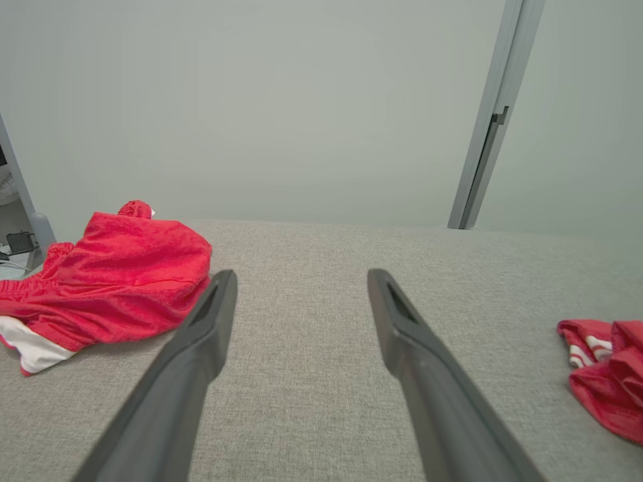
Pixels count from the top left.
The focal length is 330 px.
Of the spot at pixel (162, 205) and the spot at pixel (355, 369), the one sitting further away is the spot at pixel (162, 205).
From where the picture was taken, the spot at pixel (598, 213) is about 747 mm away.
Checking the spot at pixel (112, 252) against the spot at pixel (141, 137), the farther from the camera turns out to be the spot at pixel (141, 137).
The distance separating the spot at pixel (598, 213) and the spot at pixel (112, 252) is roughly 936 mm.
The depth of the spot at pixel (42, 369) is 210 mm.
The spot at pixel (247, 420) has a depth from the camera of 189 mm.
